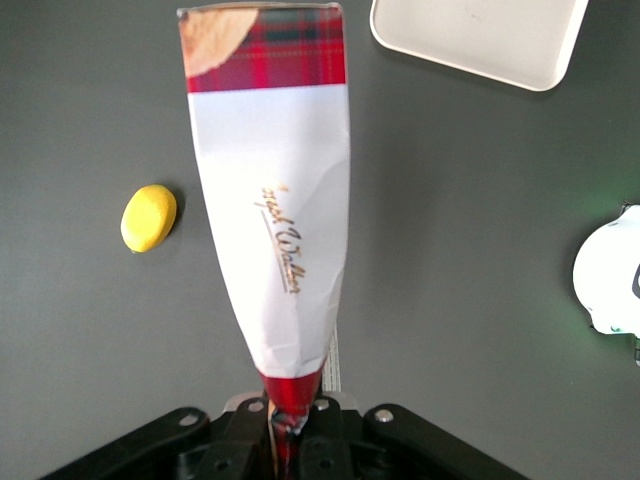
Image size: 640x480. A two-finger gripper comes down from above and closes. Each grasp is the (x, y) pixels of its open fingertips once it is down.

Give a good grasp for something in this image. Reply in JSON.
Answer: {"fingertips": [[124, 207], [181, 228]]}

